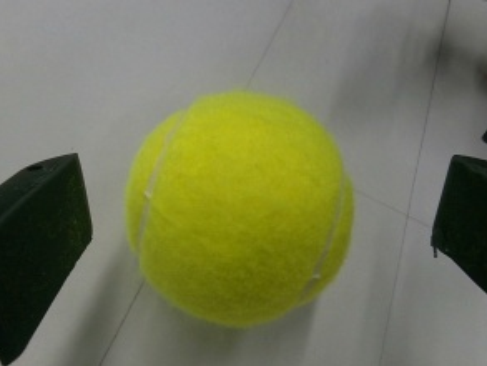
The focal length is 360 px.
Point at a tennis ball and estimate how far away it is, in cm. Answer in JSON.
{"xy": [240, 187], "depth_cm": 7.9}
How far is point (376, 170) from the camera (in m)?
0.17
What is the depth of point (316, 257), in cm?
8.5
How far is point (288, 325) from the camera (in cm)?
13.2
